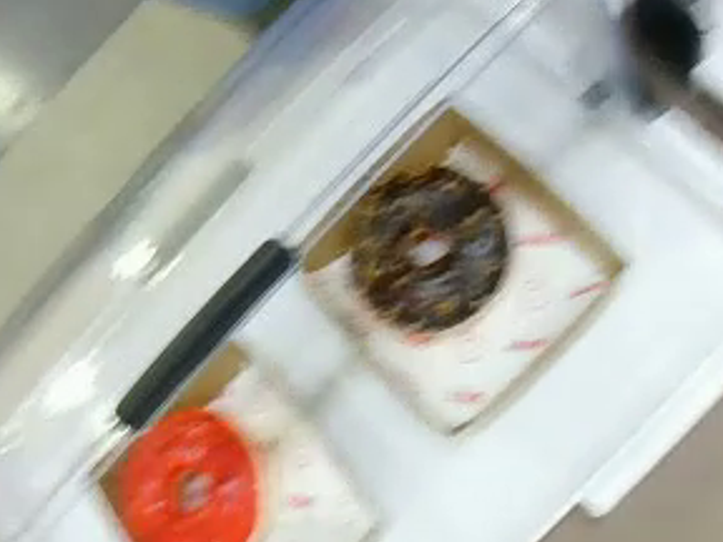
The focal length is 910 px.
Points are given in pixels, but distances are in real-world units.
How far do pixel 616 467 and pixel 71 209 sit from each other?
148.8 centimetres

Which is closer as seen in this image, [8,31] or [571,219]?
[571,219]

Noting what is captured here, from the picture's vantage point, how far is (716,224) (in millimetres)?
461

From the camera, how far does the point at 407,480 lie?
19.08 inches

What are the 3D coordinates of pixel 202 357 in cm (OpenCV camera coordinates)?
(-5.9, 3.1, 33.0)

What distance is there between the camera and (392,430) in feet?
1.625

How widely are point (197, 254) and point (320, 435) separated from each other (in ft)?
0.626

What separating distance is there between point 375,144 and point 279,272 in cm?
6.0

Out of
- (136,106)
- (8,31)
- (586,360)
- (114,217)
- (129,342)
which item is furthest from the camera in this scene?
(8,31)

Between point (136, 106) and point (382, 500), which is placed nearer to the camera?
point (382, 500)

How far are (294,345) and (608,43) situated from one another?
0.244 metres

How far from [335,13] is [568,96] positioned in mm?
185

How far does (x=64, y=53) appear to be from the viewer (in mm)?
1904

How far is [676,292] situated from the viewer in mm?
464

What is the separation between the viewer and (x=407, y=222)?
0.495 meters

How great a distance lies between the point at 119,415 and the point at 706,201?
0.321 metres

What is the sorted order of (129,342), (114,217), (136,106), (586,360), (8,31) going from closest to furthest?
(129,342) → (114,217) → (586,360) → (136,106) → (8,31)

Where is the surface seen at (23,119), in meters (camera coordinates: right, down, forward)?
(-0.740, -0.339, 1.891)

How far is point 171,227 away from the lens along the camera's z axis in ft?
1.201

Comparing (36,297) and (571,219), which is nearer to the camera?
(36,297)

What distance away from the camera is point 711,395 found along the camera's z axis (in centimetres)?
43.1

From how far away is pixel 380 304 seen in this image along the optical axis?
493mm

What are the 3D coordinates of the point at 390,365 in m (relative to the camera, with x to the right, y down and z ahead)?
(0.016, 0.052, 0.500)
